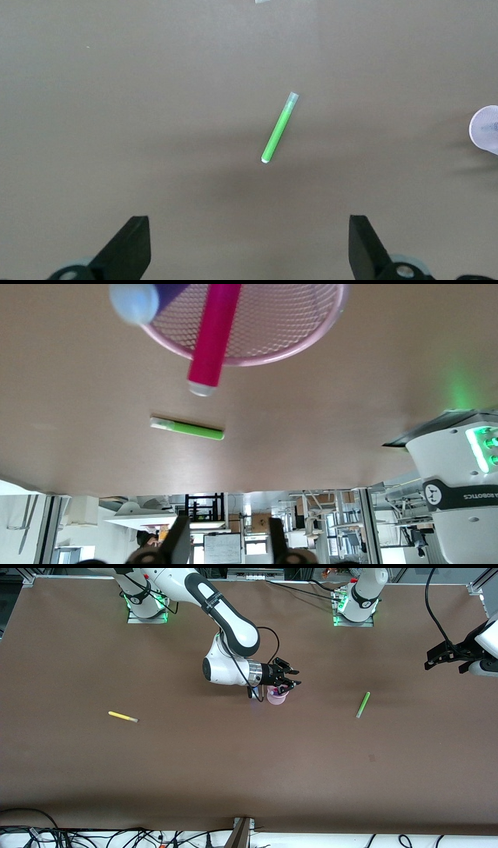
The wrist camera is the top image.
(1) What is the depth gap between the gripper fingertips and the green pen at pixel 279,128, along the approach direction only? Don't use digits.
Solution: forty-one centimetres
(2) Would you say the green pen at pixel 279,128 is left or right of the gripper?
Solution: right
